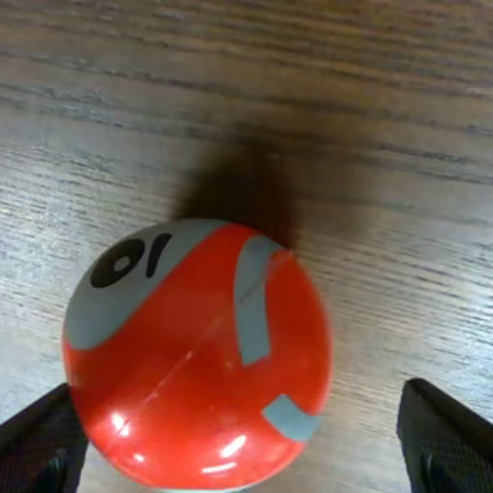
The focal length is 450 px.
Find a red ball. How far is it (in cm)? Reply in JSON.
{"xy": [199, 344], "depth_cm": 8.2}
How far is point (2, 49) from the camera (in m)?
0.104
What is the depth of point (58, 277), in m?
0.139
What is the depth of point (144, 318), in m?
0.084
